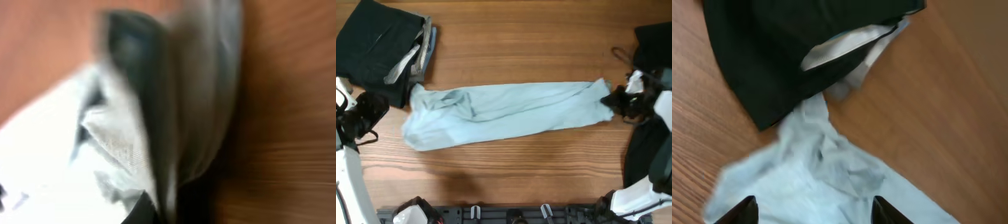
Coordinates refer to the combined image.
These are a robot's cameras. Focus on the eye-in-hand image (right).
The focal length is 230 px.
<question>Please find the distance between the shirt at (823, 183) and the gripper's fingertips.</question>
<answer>21.9 cm.</answer>
